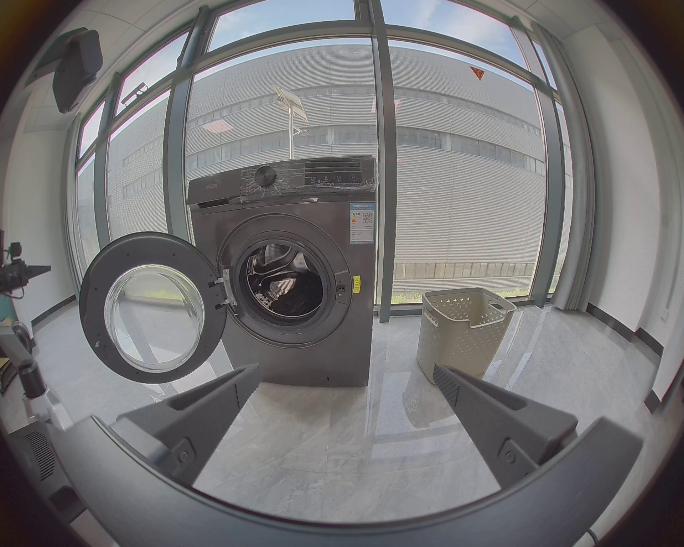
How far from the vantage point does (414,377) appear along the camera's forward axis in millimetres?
726

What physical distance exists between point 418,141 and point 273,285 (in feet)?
3.508

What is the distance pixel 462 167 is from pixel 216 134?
1.617m

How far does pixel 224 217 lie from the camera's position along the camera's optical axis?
480 millimetres

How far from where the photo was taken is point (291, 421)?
1.786 feet

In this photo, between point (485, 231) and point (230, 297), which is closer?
point (230, 297)

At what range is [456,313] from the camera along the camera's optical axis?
80.9 centimetres

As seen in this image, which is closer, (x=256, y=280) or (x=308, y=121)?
(x=256, y=280)

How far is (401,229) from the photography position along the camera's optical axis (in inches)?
41.69

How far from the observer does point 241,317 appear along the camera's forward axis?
59.9 cm

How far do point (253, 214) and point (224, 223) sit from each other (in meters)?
0.103

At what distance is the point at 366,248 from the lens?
50.4 centimetres

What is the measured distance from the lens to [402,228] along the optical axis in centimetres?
105.8

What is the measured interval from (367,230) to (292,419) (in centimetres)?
69.3

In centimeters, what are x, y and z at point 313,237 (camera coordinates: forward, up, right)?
(50.3, 9.8, -8.2)

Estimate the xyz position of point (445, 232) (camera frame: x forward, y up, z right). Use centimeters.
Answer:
(106.3, 26.0, 64.3)

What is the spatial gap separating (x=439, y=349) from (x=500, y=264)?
1.032 m

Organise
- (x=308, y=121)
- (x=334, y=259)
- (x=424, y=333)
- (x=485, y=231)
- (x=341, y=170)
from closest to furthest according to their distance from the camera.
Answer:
(x=341, y=170) → (x=334, y=259) → (x=424, y=333) → (x=308, y=121) → (x=485, y=231)

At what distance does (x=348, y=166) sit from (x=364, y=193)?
83 millimetres

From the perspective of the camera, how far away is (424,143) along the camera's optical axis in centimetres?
88.1

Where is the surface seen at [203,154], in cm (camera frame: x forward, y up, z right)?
(96.1, 82.6, -97.1)

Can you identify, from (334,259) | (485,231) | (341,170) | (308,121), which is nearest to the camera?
(341,170)

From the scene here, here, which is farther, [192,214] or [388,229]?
[388,229]
